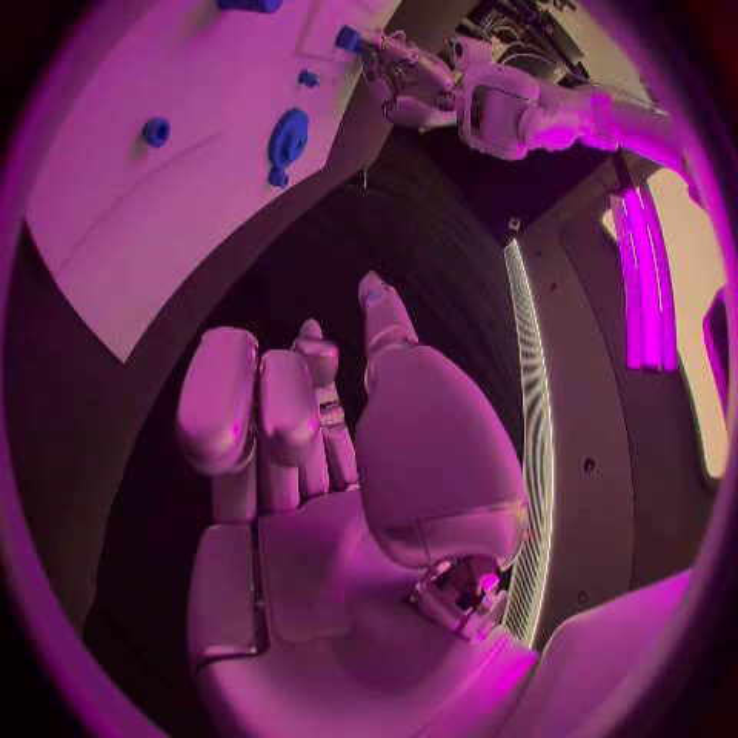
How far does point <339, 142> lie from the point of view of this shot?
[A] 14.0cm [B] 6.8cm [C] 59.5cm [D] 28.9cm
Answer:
[D] 28.9cm
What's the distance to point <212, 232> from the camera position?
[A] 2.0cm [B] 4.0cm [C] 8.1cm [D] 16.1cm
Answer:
[D] 16.1cm
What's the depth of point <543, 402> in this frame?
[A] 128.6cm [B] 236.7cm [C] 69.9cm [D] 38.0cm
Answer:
[A] 128.6cm
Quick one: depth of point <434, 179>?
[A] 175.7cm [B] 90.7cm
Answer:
[A] 175.7cm
